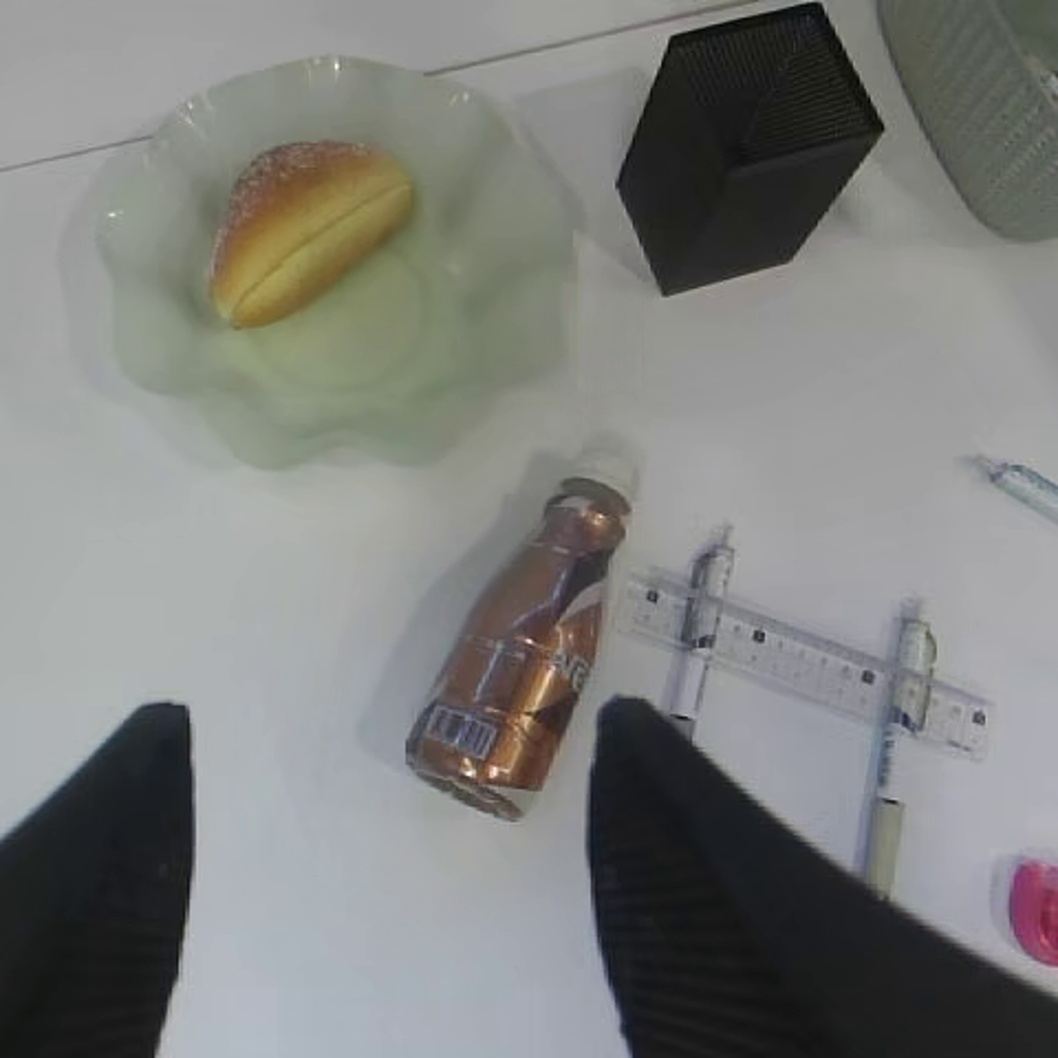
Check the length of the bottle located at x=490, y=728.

Best guess, 6.6 in.

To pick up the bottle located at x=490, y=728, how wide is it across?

About 2.0 in, judging by the image.

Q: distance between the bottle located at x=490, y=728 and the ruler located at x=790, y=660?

approx 6.2 in

